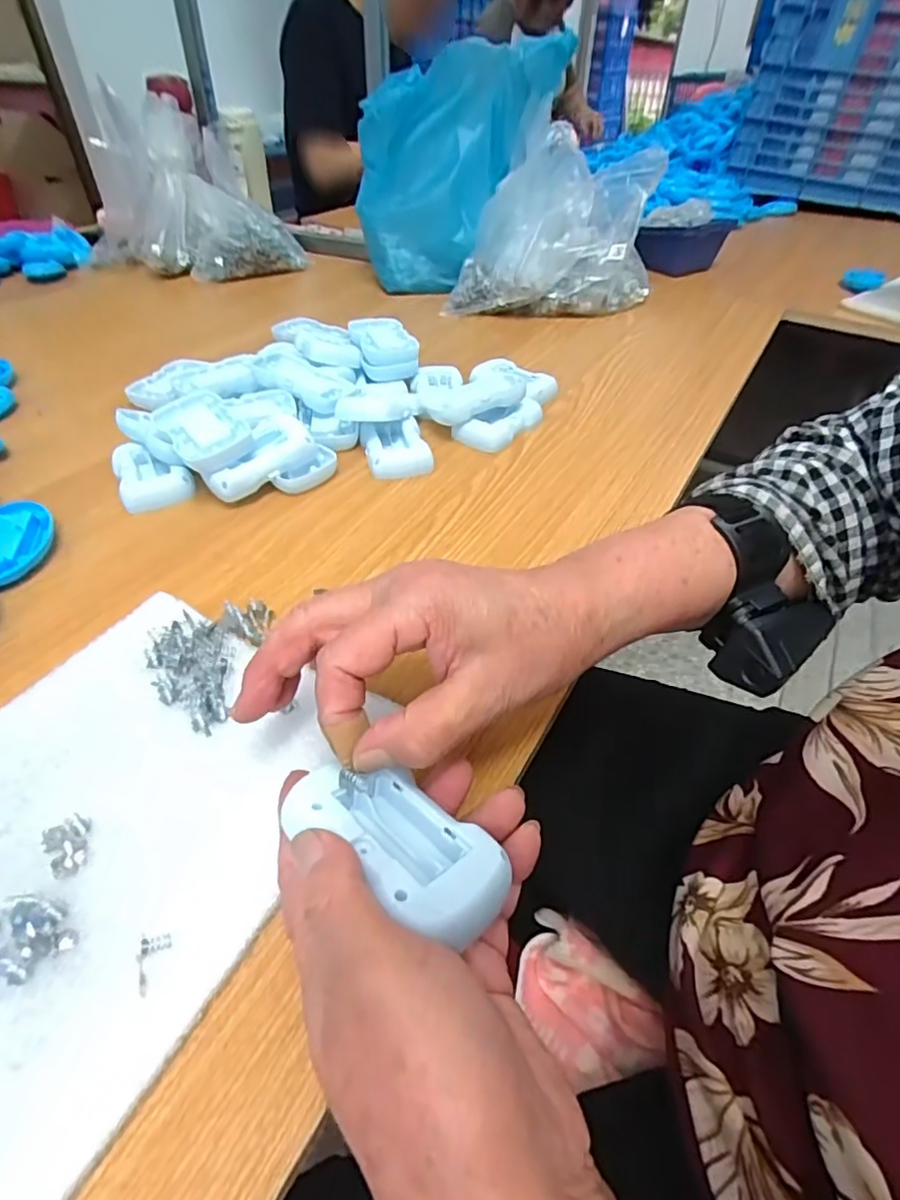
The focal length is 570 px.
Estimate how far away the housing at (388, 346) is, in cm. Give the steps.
Edges: (351, 341), (418, 341)
Actual size ≈ 6.9 cm
Size in the image = 418 − 351 = 67 px
Depth = focal length × actual size / size in the image = 570 × 6.9 / 67 = 58.7 cm
